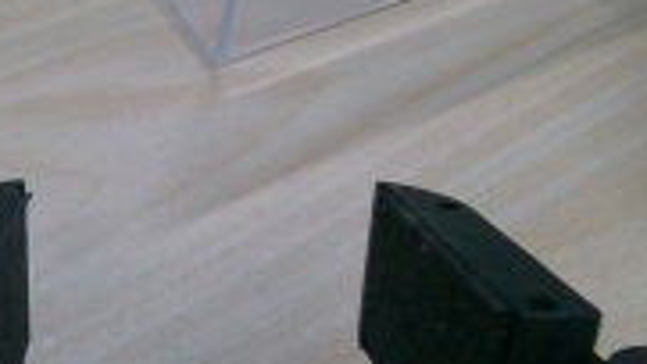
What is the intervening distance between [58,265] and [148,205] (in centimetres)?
2.3

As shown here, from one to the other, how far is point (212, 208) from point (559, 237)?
74 mm

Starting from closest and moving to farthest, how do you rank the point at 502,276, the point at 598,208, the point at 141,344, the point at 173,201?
the point at 502,276 < the point at 141,344 < the point at 173,201 < the point at 598,208

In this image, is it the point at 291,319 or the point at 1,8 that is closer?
the point at 291,319

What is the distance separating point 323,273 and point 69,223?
0.052 metres

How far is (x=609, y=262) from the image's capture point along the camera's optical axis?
17.6 cm

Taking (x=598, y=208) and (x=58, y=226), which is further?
(x=598, y=208)

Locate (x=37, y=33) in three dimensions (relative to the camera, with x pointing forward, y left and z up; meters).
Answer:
(0.177, 0.067, 0.036)

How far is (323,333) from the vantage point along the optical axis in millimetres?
150

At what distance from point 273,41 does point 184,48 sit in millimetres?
21

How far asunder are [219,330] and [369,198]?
47 mm

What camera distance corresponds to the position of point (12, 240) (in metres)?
0.093

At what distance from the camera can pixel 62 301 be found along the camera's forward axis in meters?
0.140

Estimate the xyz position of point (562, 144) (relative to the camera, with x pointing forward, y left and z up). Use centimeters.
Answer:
(19.4, -5.3, 0.8)

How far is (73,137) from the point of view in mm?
163

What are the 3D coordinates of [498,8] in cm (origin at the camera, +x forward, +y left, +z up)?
(21.9, -4.3, 4.4)

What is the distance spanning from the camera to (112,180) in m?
0.159

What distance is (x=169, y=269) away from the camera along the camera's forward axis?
0.494 feet

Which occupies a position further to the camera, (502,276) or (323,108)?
(323,108)

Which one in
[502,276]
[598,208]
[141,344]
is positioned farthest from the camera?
[598,208]

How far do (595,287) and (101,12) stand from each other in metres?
0.126

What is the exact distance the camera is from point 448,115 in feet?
0.630

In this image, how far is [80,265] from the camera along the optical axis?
0.146 m
